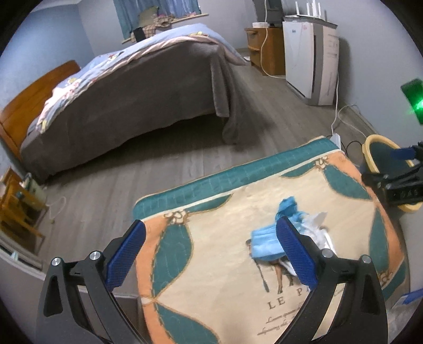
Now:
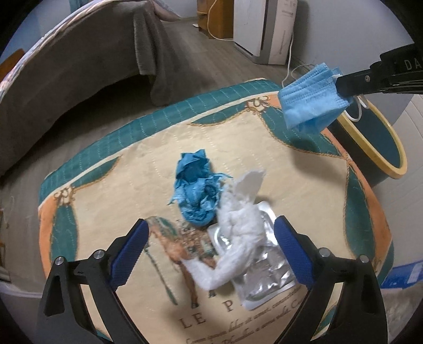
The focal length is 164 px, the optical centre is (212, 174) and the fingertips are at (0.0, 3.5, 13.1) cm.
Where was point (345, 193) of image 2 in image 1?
[371, 225]
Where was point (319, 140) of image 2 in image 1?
[358, 189]
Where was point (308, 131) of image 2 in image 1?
[352, 182]
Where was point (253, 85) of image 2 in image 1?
[316, 145]
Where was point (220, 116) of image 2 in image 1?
[299, 172]
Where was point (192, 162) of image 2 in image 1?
[290, 205]
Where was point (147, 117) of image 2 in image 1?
[249, 167]
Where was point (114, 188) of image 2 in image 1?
[228, 216]
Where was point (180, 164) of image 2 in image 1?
[282, 205]
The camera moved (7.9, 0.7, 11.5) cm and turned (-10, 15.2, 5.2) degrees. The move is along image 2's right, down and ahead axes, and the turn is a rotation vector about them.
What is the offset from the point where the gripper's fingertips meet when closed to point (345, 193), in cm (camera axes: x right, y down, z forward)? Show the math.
Same point in image 1: (371, 225)
Lens distortion: too large to triangulate
Depth ~ 16.0 cm
Right of the camera ~ 17.5 cm
Down from the camera ~ 2.5 cm
Offset = (right, down, depth) - fingertips = (17.5, 2.5, 16.0) - (0.0, 3.5, 13.1) = (17.5, -1.0, 2.9) cm
If I closed now, would that point be between the fingertips? no
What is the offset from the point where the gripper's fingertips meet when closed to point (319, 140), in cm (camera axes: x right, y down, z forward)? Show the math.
Same point in image 1: (358, 189)
Lens distortion: too large to triangulate
Depth ~ 19.8 cm
Right of the camera ~ 15.7 cm
Down from the camera ~ -5.0 cm
Offset = (right, down, depth) - fingertips = (15.7, -5.0, 19.8) - (0.0, 3.5, 13.1) = (15.7, -8.5, 6.7) cm
If I closed now, would that point be between the fingertips? no
